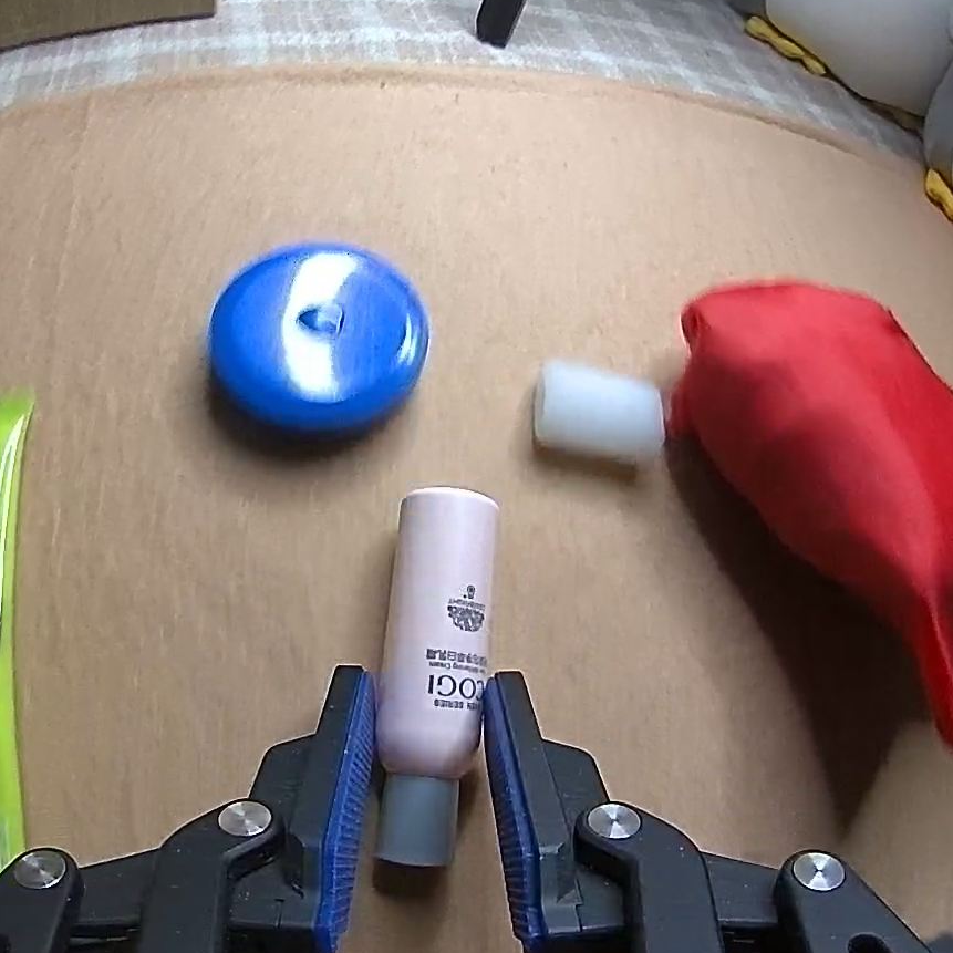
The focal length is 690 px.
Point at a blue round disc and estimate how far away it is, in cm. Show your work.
Position in the image: (320, 351)
Edge pixels: (207, 327), (427, 351)
Apparent span = sqrt((427 - 207)**2 + (351 - 327)**2) = 221 px
Actual span ~ 5.0 cm
Distance = focal length * actual span / apparent span = 690 * 5.0 / 221 = 15.6 cm
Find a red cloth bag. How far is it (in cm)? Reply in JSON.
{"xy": [855, 462], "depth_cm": 12.5}
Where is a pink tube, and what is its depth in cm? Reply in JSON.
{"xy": [438, 619], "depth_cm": 12.5}
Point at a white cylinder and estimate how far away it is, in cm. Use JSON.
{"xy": [596, 408], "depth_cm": 15.5}
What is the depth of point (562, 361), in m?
0.173
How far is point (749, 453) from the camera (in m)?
0.143
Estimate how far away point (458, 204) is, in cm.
18.7
